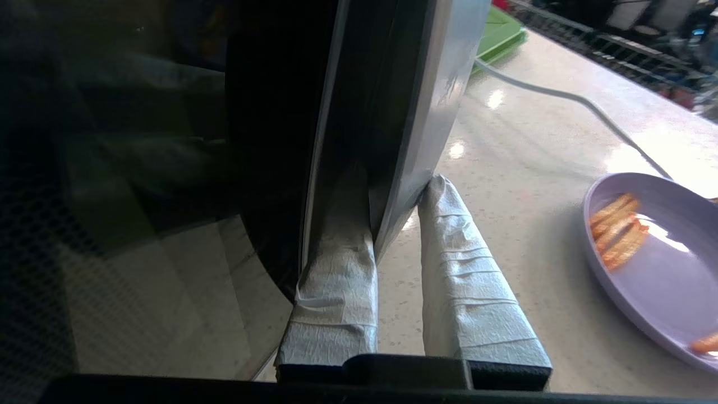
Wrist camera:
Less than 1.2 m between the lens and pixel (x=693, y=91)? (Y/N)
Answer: Y
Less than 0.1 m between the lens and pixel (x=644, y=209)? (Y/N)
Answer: N
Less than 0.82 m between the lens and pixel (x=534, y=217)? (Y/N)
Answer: Y
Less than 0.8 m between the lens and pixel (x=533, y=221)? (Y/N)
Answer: Y
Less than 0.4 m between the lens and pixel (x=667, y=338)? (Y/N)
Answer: Y
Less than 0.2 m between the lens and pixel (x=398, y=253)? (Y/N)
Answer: N
